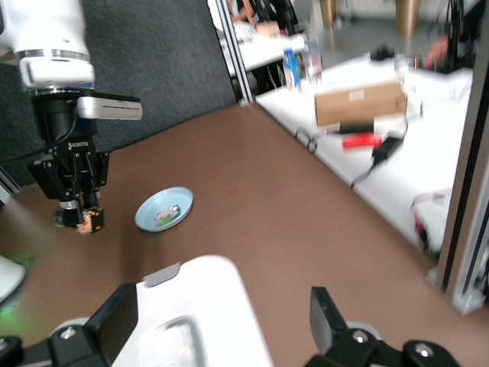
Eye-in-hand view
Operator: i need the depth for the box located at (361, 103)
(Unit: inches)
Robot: ~39.7 in.
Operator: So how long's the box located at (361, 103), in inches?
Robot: ~11.6 in.
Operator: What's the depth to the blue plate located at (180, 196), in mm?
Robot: ~933 mm.
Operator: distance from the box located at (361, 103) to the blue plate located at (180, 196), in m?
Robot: ~0.681 m.
